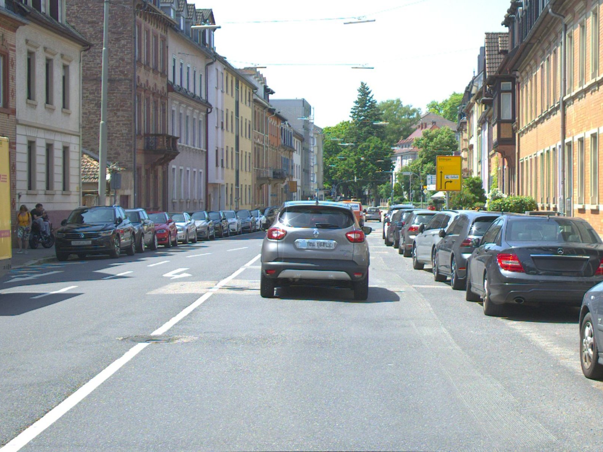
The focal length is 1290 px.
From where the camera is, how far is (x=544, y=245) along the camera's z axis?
666 inches

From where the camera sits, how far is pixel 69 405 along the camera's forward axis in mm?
9769

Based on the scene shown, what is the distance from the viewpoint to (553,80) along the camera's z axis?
158 ft

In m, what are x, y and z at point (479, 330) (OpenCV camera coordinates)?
(2.13, 1.25, 15.41)

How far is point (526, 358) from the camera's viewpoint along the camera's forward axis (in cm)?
1285

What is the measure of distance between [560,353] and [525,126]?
4976cm

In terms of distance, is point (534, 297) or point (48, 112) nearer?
point (534, 297)

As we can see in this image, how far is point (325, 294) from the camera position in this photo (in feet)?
68.9

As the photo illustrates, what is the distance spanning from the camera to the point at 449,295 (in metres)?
20.9

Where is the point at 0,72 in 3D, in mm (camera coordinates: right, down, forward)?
(-9777, -4953, 42023)

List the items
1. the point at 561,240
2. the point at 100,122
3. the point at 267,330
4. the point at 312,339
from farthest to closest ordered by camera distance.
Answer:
the point at 100,122
the point at 561,240
the point at 267,330
the point at 312,339

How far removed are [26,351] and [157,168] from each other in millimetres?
55289

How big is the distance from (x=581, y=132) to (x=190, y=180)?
133 feet

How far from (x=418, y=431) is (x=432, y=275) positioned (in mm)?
18205

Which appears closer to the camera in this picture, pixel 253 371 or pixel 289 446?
pixel 289 446

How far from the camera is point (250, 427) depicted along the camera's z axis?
8803 mm

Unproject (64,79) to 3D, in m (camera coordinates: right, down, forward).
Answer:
(-9.13, -5.60, 49.85)

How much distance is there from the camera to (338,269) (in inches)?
779

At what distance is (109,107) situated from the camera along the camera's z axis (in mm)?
64004

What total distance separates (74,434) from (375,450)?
206cm

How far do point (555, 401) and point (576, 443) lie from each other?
1.63m

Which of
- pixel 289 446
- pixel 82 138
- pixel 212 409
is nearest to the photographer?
pixel 289 446
